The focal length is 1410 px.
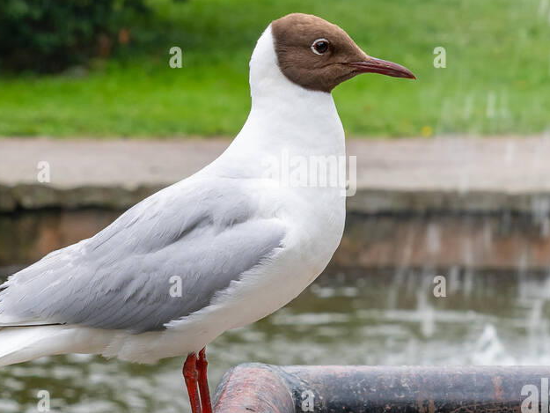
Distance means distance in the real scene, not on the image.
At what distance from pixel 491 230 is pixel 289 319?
1.39m

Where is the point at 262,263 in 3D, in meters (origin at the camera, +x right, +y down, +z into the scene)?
(-0.02, 0.09, 2.21)

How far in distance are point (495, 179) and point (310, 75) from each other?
662cm

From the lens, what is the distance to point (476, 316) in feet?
25.2

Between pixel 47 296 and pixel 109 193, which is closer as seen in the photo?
pixel 47 296

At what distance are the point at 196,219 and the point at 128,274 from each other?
0.47 feet

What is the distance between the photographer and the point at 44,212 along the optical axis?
323 inches

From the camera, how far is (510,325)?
7449 millimetres

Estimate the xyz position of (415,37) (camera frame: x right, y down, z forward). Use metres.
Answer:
(1.43, -1.72, 14.37)

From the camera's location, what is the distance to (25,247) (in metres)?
8.26

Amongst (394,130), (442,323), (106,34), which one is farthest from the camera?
(106,34)

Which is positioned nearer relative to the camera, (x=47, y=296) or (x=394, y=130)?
(x=47, y=296)

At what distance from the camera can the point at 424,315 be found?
24.9 ft

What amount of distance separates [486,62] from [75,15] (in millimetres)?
4028

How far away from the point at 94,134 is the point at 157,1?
21.6 feet

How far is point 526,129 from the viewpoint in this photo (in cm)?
1118

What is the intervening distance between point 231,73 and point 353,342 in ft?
20.6

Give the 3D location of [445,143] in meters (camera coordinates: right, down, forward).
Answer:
(1.26, -0.47, 10.44)

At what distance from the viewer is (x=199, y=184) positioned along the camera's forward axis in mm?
2281

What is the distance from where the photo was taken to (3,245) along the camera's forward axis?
27.1ft

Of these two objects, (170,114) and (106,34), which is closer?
(170,114)

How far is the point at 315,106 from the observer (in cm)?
220

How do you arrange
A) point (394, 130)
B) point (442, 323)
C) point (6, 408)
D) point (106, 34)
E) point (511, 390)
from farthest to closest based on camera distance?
point (106, 34) → point (394, 130) → point (442, 323) → point (6, 408) → point (511, 390)
